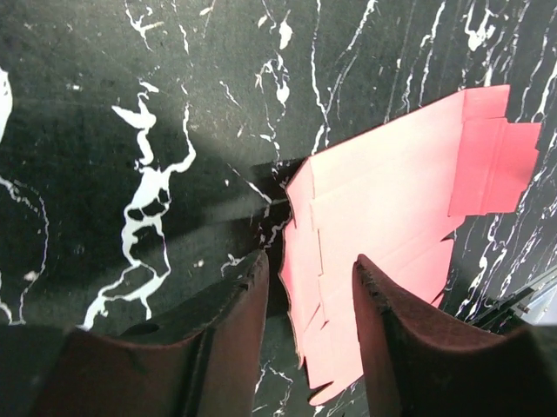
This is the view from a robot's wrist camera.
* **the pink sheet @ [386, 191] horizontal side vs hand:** Right.
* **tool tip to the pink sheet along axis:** 0.075 m.
